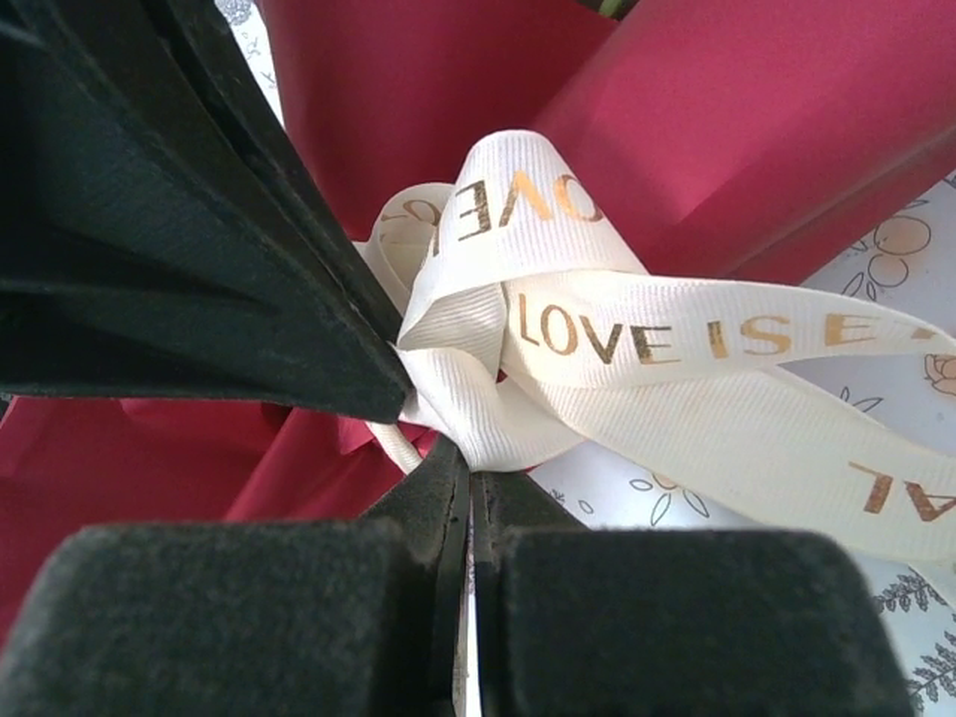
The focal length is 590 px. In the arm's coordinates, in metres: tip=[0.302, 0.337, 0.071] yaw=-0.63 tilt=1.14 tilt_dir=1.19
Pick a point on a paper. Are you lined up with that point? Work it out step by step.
Paper: pixel (717, 120)
Spot straight below the gripper: (474, 431)
Gap right in the picture ≈ 0.066 m
Gap up in the picture ≈ 0.050 m
Picture right, in the arm's axes = (cos(yaw), sin(yaw)) = (cos(-0.63), sin(-0.63)) = (0.808, -0.589)
Picture up, in the arm's axes = (-sin(yaw), cos(yaw)) = (0.589, 0.808)
Move = gap right · picture right + gap up · picture up = 0.066 · (0.808, -0.589) + 0.050 · (0.589, 0.808) = (0.083, 0.002) m
New position = tip + move = (0.302, 0.337) + (0.083, 0.002) = (0.385, 0.339) m
Distance to move = √(0.083² + 0.002²) = 0.083 m
Lined up (within 0.02 m)? 0.083 ≥ 0.02, so no
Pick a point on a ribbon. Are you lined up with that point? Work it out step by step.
Ribbon: pixel (628, 341)
Spot straight below the gripper: (474, 431)
Gap right in the picture ≈ 0.049 m
Gap up in the picture ≈ 0.011 m
Picture right, in the arm's axes = (cos(yaw), sin(yaw)) = (cos(-0.63), sin(-0.63)) = (0.808, -0.589)
Picture up, in the arm's axes = (-sin(yaw), cos(yaw)) = (0.589, 0.808)
Move = gap right · picture right + gap up · picture up = 0.049 · (0.808, -0.589) + 0.011 · (0.589, 0.808) = (0.046, -0.020) m
New position = tip + move = (0.302, 0.337) + (0.046, -0.020) = (0.348, 0.317) m
Distance to move = √(0.046² + (-0.020)²) = 0.050 m
Lined up (within 0.02 m)? 0.050 ≥ 0.02, so no
